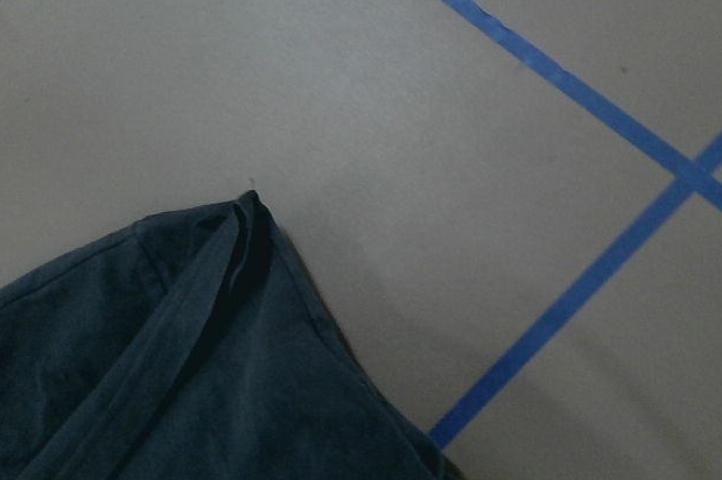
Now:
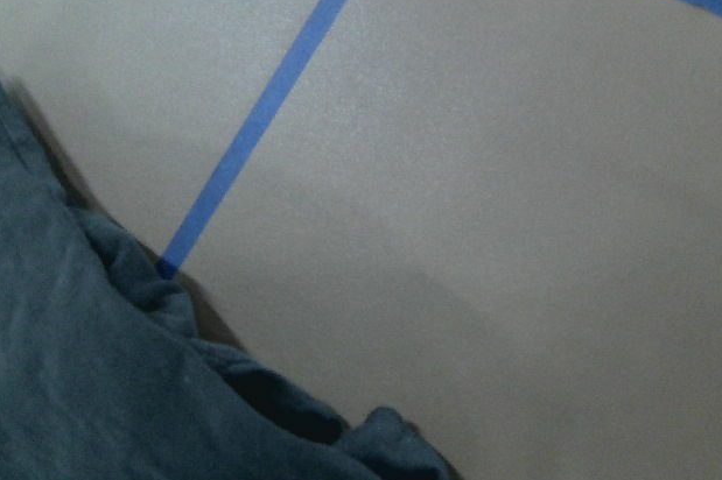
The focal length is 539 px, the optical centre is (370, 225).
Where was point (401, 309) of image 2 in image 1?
out of view
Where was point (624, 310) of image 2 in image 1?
out of view
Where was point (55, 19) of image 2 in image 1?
[329, 190]
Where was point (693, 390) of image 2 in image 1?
out of view
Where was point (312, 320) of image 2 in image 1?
out of view
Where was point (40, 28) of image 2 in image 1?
[313, 194]
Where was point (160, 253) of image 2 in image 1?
[424, 434]
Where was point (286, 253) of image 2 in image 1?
[544, 466]
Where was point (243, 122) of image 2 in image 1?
[513, 342]
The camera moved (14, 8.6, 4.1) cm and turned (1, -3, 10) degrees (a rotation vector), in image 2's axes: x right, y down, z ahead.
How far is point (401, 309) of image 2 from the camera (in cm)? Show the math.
Same point in image 1: out of view, so can't triangulate
Depth: about 17.9 cm
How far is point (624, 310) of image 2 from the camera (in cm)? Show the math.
Same point in image 1: out of view, so can't triangulate
Depth: about 15.7 cm
